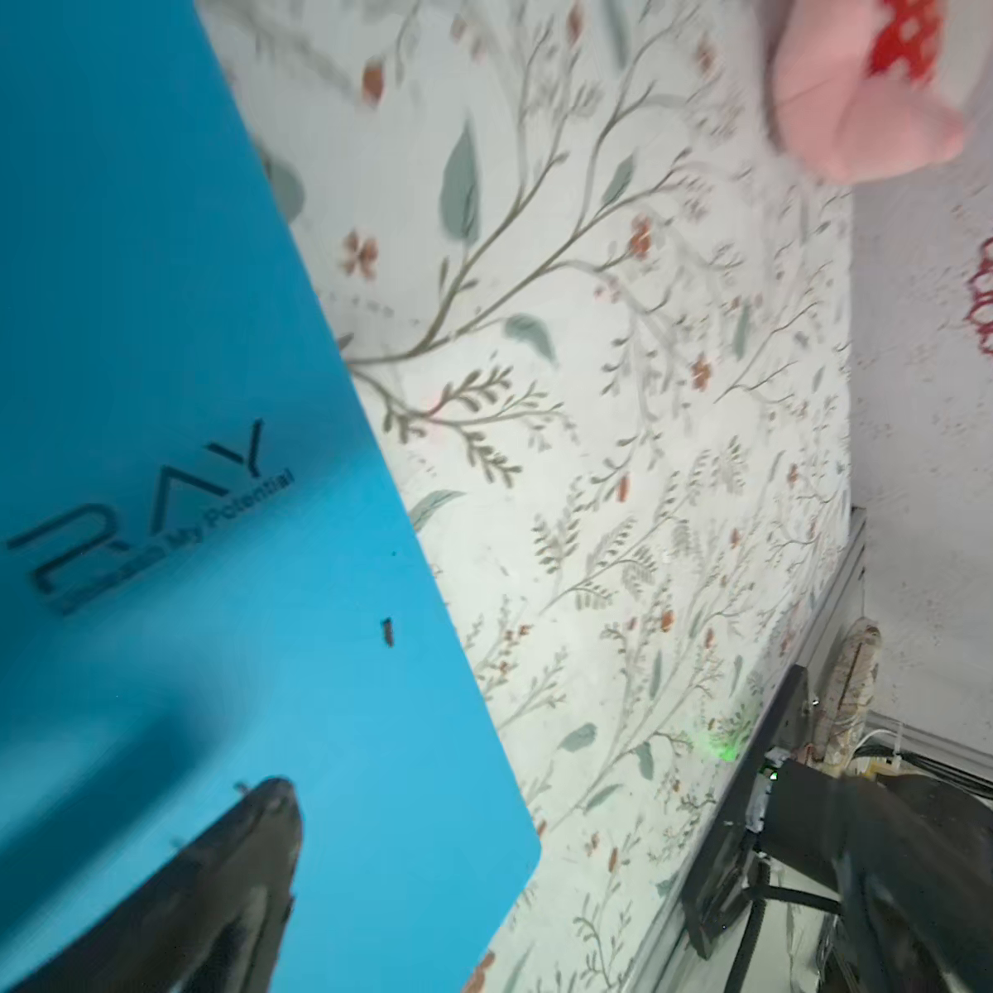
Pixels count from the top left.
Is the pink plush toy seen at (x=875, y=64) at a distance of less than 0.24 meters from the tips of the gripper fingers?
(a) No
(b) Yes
a
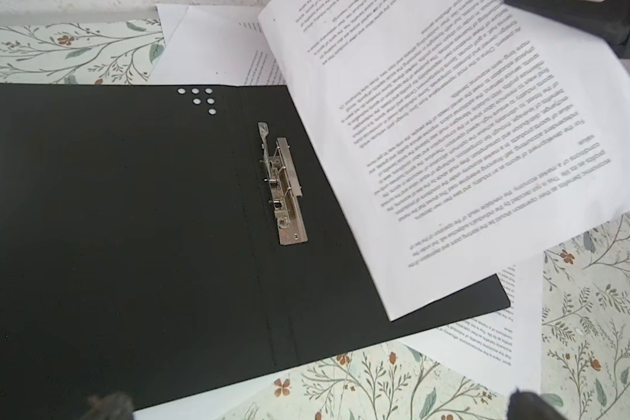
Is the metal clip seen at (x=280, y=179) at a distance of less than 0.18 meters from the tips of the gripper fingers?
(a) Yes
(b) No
b
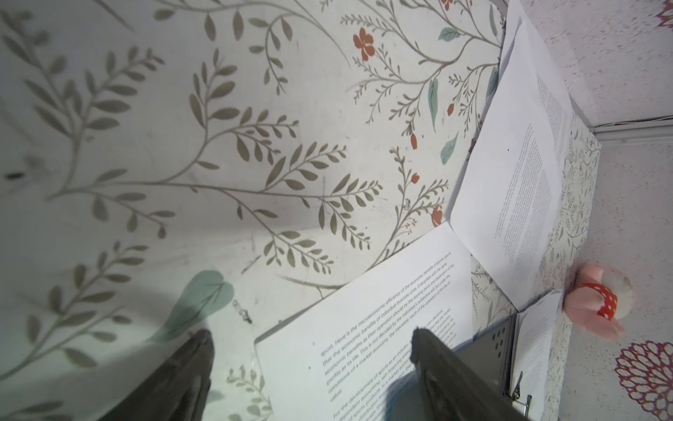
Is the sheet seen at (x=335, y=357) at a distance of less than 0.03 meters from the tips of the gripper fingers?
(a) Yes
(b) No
b
